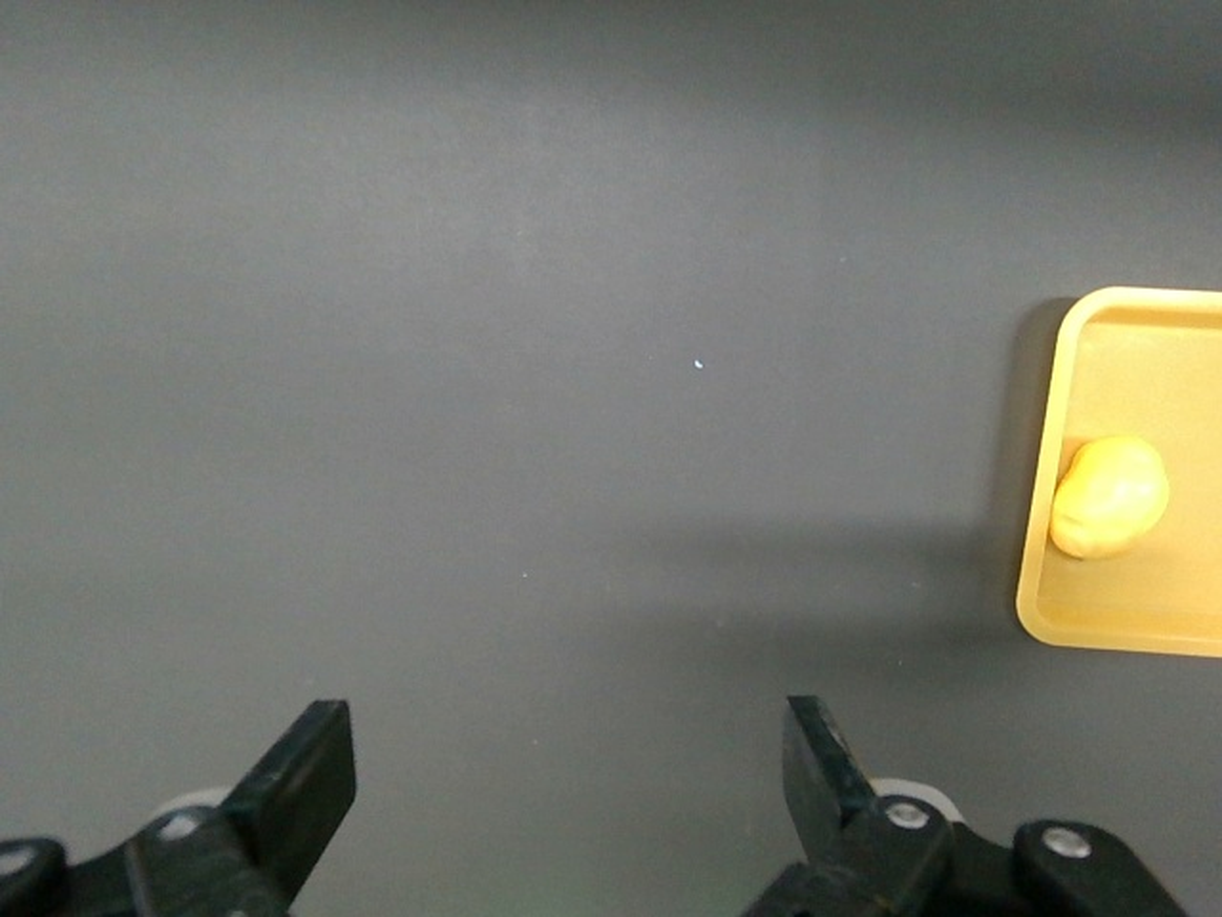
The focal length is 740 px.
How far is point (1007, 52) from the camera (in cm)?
51.1
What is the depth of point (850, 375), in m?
0.554
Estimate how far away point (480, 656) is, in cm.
60.7
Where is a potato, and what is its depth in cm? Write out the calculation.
Position in the image: (1108, 497)
Edge pixels: (1109, 438), (1109, 556)
Size in the image = 556 - 438 = 118 px
Real size ≈ 8.4 cm
Distance = focal length × real size / size in the image = 740 × 8.4 / 118 = 52.7 cm
